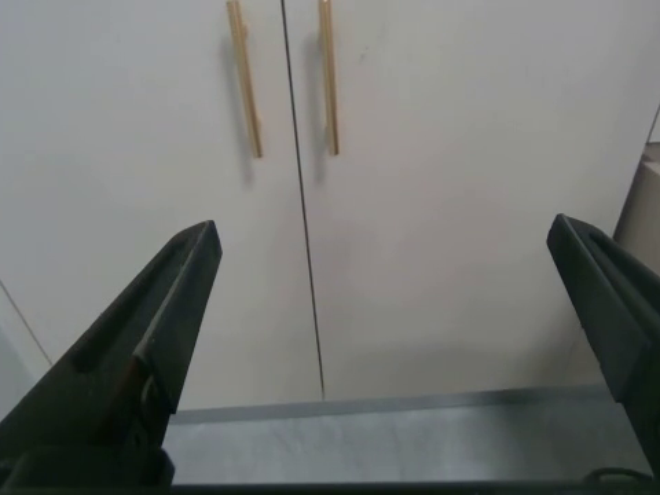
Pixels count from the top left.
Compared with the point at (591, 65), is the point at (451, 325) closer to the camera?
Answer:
Nope.
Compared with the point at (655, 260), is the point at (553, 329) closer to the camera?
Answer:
Nope.
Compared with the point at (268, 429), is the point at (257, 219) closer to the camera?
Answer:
Yep.
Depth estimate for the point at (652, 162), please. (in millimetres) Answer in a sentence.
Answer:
Its depth is about 526 millimeters.
